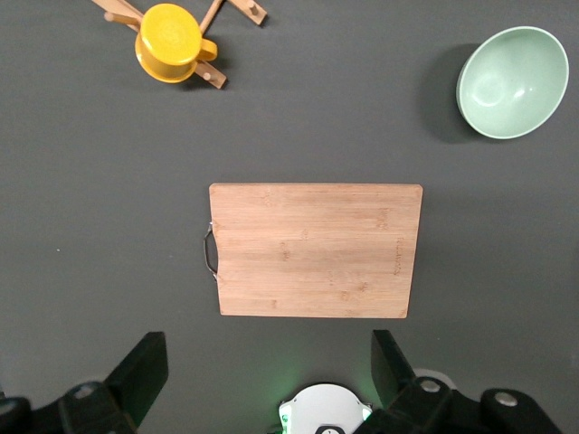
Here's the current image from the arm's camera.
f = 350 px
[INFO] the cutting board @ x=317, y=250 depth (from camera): 58 cm.
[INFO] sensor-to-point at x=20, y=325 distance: 66 cm.
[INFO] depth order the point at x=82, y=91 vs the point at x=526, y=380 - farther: The point at x=526, y=380.
